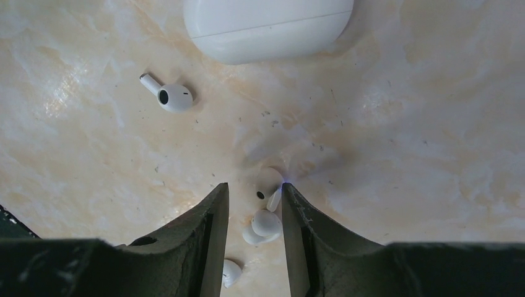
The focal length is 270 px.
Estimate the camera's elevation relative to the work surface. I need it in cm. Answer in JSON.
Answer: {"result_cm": 12.9}
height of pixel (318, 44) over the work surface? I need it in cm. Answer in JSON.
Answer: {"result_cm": 1.8}
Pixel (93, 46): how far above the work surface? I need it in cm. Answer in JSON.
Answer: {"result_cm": 0.0}
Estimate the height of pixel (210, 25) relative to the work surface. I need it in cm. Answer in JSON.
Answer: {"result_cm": 2.3}
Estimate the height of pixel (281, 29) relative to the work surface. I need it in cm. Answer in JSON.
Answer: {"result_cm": 2.3}
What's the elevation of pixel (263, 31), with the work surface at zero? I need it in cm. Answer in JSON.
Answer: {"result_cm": 2.3}
